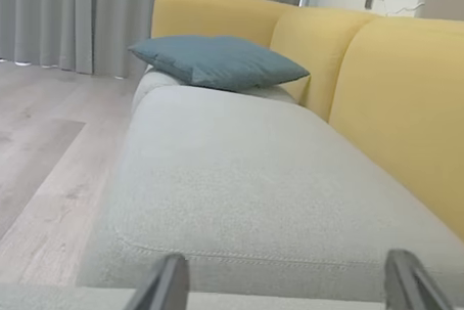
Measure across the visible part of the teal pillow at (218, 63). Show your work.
Physical span ≈ 51.8 cm
Endpoints: (149, 63), (296, 63)
Span in the image = 296 - 149 = 147 px
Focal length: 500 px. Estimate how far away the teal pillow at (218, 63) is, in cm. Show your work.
Depth = focal length · physical span / span in the image = 500 · 51.8 / 147 = 176.2 cm
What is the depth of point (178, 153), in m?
0.855
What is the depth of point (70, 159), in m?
1.798
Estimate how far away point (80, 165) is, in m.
1.758
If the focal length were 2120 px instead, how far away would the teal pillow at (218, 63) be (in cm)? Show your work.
Depth = focal length · physical span / span in the image = 2120 · 51.8 / 147 = 747.0 cm
